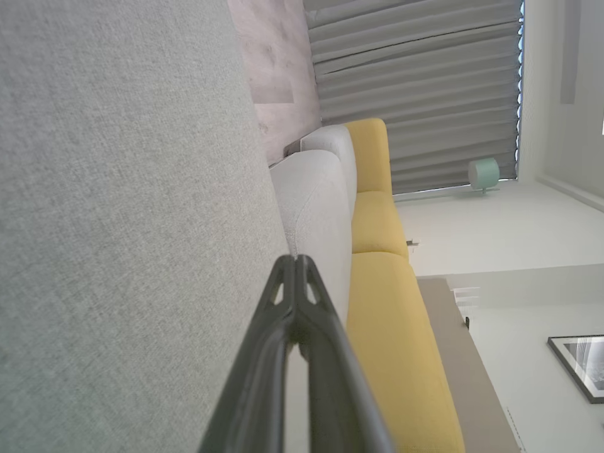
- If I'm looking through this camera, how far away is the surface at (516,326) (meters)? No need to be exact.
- 1.78 meters
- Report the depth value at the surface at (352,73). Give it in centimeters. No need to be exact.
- 332 centimeters
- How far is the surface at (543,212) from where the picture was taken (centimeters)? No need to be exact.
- 256 centimeters
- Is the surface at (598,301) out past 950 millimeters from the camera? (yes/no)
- yes
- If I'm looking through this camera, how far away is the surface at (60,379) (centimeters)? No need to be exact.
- 11 centimeters
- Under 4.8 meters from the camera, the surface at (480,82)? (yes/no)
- yes
